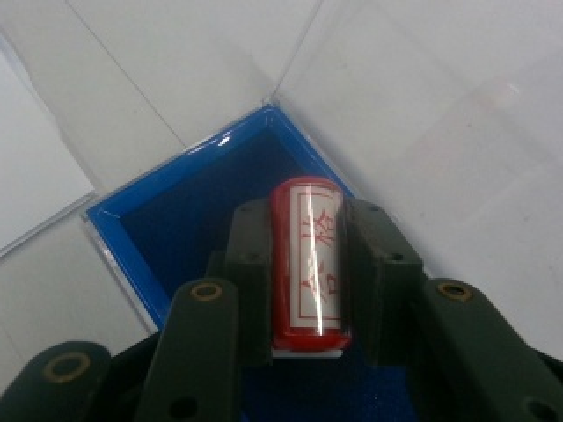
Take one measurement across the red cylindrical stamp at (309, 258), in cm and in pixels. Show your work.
Physical size: about 4.4 cm
Edges: (309, 178), (311, 350)
Apparent size = sqrt((311 - 309)^2 + (350 - 178)^2) = 172 px
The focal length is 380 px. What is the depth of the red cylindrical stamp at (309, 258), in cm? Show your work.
Depth = focal length * physical size / apparent size = 380 * 4.4 / 172 = 9.7 cm
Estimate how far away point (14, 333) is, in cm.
13.2
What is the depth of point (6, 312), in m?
0.134
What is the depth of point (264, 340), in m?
0.079
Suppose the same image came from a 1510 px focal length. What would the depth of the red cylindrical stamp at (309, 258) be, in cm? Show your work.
Depth = focal length * physical size / apparent size = 1510 * 4.4 / 172 = 38.6 cm
